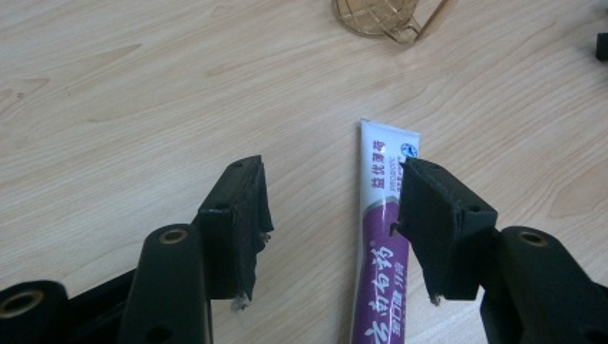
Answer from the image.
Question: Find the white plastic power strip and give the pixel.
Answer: White plastic power strip not found.

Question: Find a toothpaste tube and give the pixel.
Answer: column 380, row 237

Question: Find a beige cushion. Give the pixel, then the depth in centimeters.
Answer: Not found.

